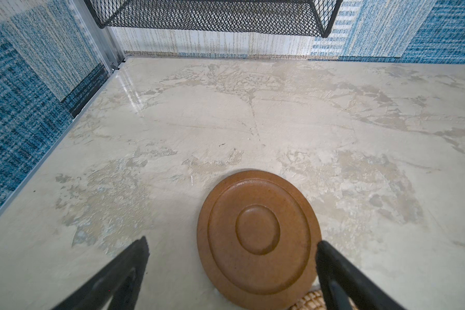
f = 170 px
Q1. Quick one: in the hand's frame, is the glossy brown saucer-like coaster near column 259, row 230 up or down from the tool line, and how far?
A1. Down by 4.7 cm

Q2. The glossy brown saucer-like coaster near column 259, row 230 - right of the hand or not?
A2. Yes

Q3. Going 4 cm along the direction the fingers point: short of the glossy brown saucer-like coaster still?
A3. Yes

